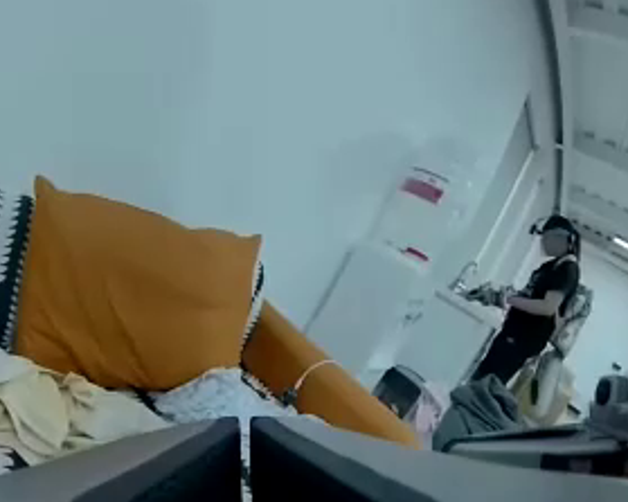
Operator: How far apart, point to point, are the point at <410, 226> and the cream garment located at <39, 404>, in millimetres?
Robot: 1209 millimetres
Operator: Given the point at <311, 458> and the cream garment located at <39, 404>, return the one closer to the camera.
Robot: The point at <311, 458>.
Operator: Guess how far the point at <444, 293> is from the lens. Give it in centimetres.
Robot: The camera is 208.2 centimetres from the point at <444, 293>.
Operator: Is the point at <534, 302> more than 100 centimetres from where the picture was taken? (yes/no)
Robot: Yes
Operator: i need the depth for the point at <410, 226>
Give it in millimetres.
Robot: That's 1266 millimetres.
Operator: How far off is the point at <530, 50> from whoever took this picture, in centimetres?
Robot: The point at <530, 50> sits about 198.8 centimetres away.
